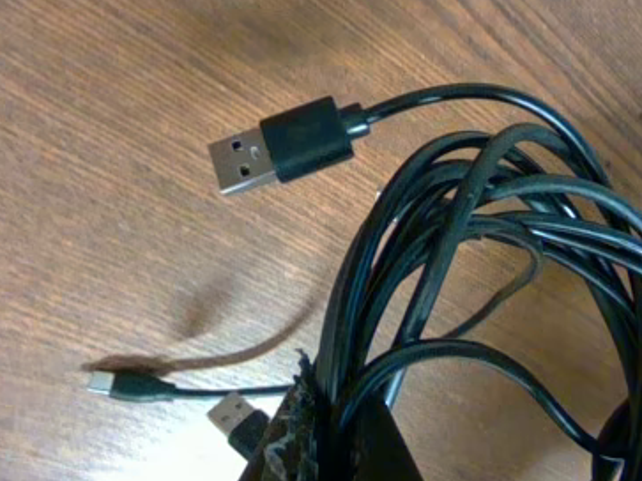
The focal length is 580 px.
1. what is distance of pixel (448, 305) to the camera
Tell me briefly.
Somewhere near 253 millimetres.
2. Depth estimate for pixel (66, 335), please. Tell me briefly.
Roughly 195 millimetres from the viewpoint.
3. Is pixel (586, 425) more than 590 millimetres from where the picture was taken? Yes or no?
No.
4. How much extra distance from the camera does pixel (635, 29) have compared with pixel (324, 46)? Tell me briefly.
My estimate is 56 millimetres.
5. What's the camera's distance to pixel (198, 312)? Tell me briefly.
It's about 211 millimetres away.
